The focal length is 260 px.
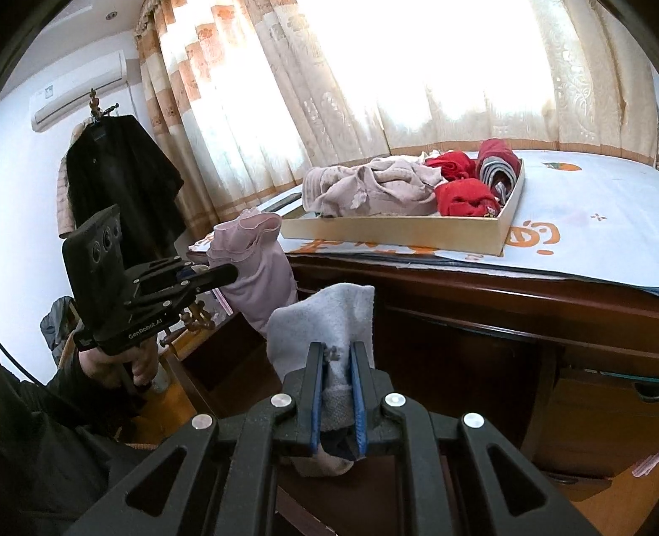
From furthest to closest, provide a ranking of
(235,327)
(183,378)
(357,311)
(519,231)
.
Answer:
(235,327) → (183,378) → (519,231) → (357,311)

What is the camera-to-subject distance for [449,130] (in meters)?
0.586

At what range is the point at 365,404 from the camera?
7.3 centimetres

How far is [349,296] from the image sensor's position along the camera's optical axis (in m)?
0.131

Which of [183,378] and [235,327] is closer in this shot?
[183,378]

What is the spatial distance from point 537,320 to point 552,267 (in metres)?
0.038

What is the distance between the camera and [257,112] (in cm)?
93.0

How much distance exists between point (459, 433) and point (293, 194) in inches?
29.30

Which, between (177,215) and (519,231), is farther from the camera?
(177,215)

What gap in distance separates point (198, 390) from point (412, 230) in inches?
11.98

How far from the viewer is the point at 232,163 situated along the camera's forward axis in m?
1.237

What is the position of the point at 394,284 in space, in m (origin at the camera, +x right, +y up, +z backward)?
(0.053, -0.013, -0.209)

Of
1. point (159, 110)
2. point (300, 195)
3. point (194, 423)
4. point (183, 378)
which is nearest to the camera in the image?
point (194, 423)

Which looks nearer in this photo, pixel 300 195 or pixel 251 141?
pixel 300 195

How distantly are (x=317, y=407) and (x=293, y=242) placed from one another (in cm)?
28.6

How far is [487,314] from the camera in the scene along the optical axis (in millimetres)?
161

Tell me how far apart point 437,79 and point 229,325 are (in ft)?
2.426

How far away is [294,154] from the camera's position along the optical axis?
99.3 centimetres

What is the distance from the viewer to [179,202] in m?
1.562

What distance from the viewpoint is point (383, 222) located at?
232mm

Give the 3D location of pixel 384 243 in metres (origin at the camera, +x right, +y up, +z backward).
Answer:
(0.054, 0.024, -0.248)

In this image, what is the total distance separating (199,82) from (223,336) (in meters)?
1.358

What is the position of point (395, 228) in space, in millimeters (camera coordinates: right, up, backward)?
(59, 36, -228)
